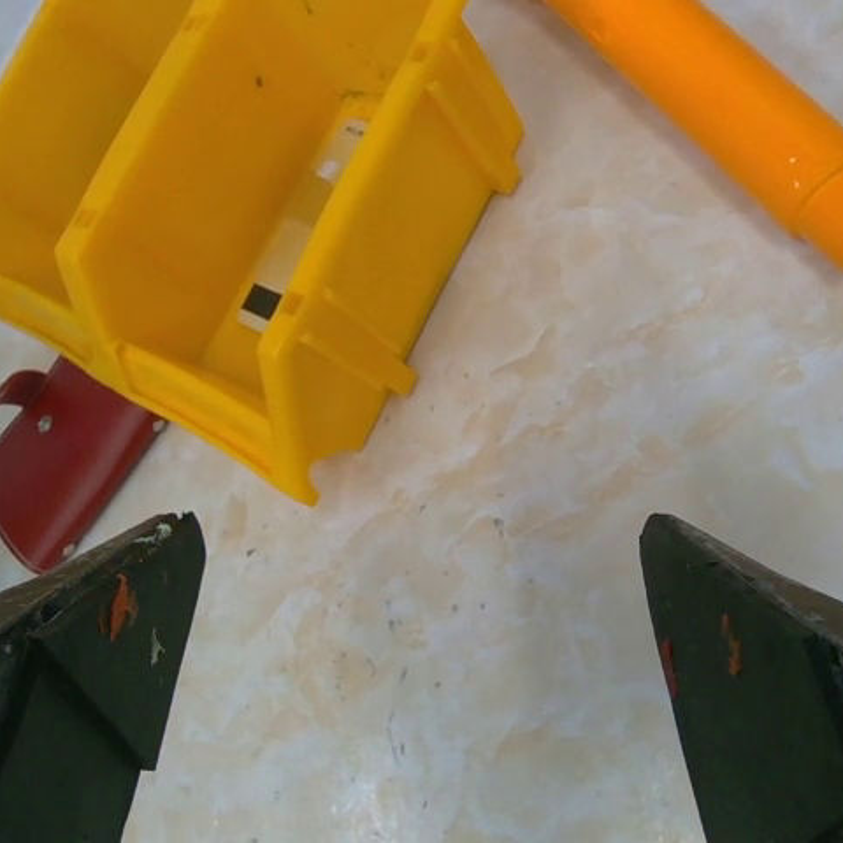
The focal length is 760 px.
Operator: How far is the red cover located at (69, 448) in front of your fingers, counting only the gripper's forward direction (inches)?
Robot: 5.3 inches.
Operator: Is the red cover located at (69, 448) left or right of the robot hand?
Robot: Confirmed: left.
